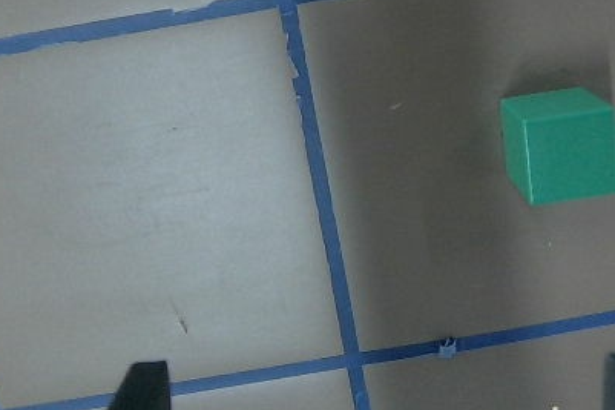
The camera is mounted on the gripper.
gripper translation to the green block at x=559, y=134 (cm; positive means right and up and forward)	11, 3, 21
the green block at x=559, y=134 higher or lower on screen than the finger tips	higher
